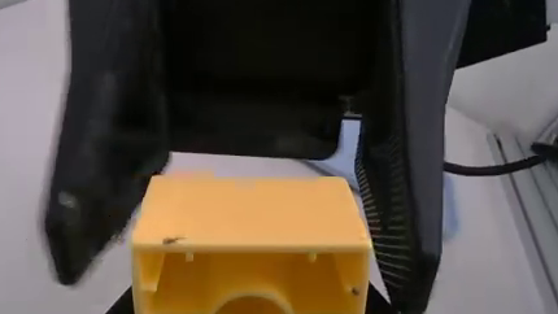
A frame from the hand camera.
To line the gripper up with the yellow block at pixel x=251, y=213 in its own frame, it must move 27 mm up.
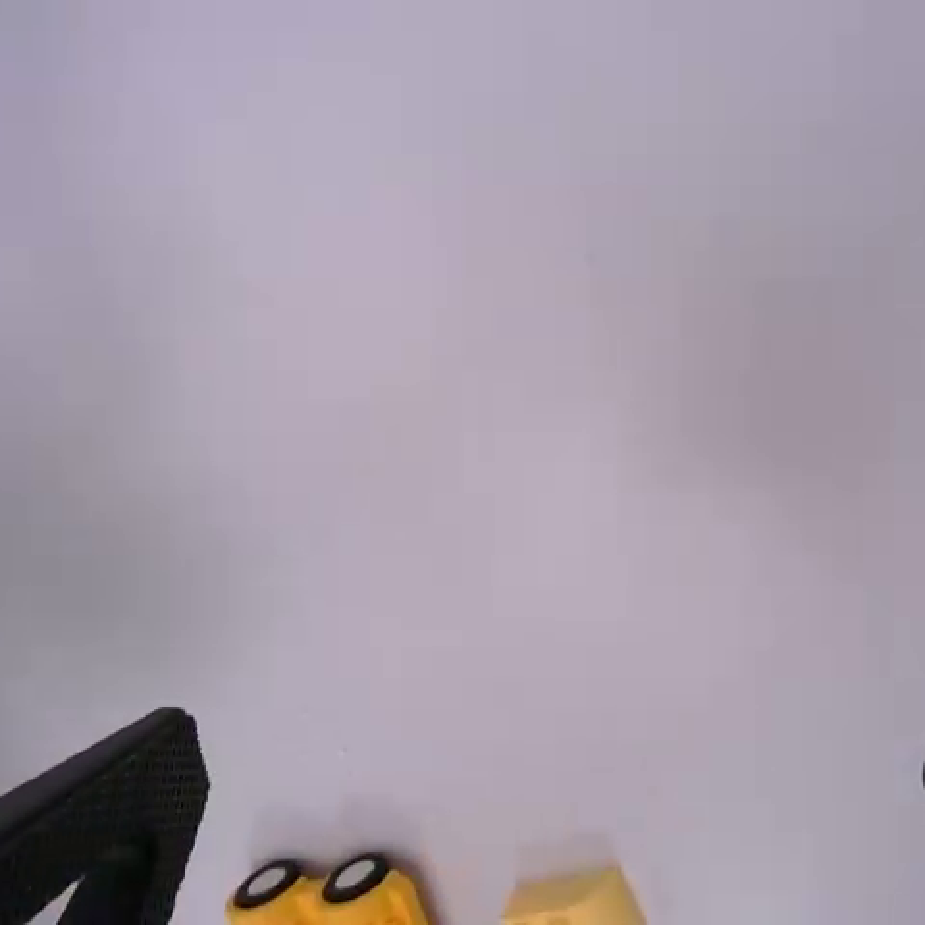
To line the gripper up with the yellow block at pixel x=575, y=898 in its own frame, it must move 197 mm down.
